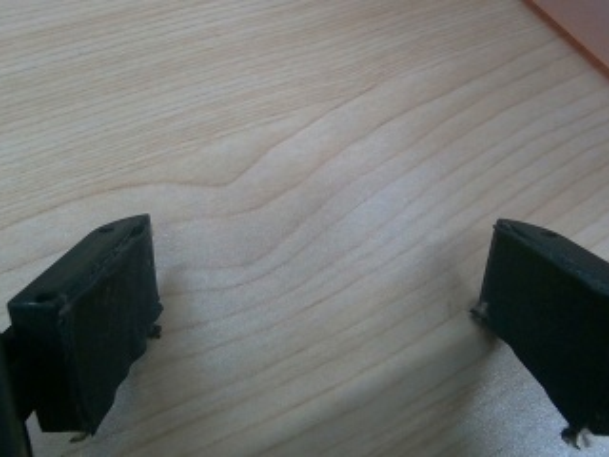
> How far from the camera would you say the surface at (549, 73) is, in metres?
Roughly 0.189 m.
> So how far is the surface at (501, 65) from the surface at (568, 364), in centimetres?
About 15.1 cm apart.
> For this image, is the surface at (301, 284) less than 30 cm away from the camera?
yes
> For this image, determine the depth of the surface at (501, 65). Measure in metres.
0.188 m from the camera.
